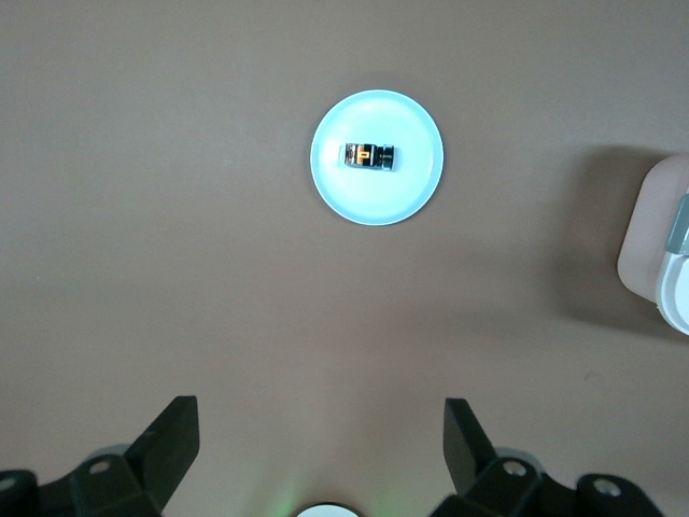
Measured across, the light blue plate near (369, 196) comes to nineteen centimetres.
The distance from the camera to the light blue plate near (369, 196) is sixty centimetres.
